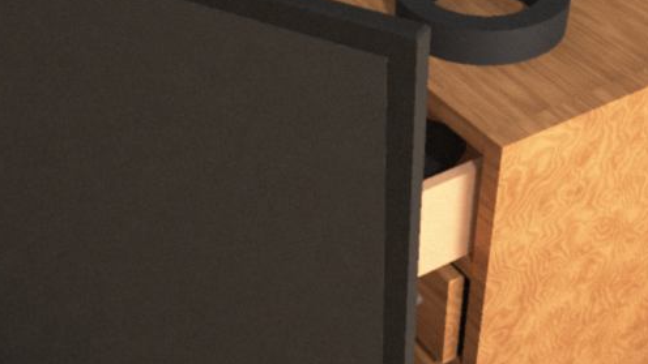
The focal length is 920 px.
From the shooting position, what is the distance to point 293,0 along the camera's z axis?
0.264 m

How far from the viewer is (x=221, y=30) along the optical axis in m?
0.283

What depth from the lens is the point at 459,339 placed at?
638 millimetres

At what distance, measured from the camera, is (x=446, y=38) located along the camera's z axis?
1.853 ft
